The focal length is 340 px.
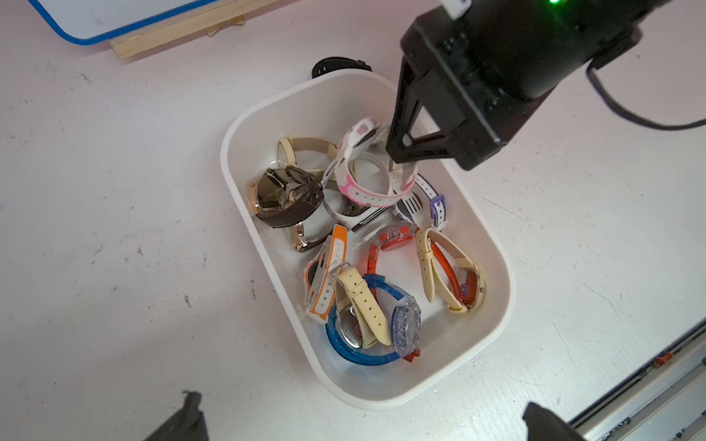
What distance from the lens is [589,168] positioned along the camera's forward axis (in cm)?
35.9

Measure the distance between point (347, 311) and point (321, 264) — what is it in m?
0.043

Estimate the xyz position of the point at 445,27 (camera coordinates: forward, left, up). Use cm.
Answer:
(16.3, -4.4, 8.4)

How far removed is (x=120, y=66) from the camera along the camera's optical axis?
0.378m

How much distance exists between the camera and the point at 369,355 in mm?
275

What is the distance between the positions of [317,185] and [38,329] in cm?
25.6

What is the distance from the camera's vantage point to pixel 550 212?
13.37 inches

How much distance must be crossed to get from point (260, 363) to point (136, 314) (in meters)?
0.113

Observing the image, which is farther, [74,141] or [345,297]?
[74,141]

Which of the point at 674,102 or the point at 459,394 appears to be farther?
the point at 674,102

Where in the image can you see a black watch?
(335, 65)

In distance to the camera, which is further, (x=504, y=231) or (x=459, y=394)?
(x=504, y=231)

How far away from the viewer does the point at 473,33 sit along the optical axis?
164 millimetres

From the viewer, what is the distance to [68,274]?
0.986 feet

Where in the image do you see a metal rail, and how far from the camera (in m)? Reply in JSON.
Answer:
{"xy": [663, 389], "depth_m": 0.287}

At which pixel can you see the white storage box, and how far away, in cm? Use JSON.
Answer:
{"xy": [499, 262], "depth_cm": 25.7}

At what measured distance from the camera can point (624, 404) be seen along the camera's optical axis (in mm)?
281

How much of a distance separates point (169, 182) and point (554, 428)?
13.74 inches

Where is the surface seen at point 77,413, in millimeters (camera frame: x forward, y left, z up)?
(264, 213, -141)

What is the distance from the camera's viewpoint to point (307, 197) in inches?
10.55
